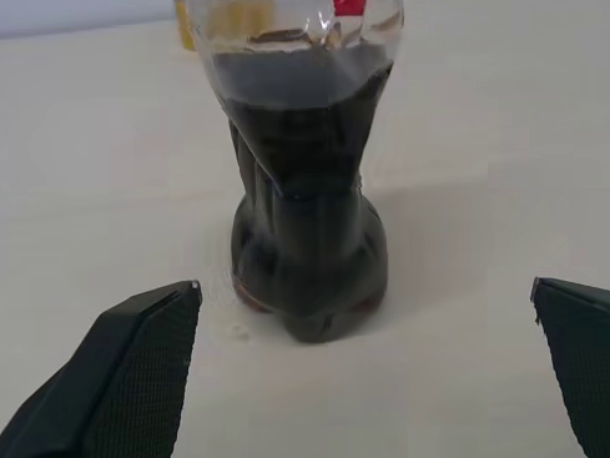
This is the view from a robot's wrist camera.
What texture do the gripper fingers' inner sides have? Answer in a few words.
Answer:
fine ridges
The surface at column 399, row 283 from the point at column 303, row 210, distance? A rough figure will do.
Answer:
5 centimetres
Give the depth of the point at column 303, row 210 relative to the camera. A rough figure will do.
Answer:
14 centimetres
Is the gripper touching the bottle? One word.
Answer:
No
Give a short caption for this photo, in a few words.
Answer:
Gripper facing a bottle of dark liquid
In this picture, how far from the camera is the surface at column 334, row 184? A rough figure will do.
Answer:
13 centimetres
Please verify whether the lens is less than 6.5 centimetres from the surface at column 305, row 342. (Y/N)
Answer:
N
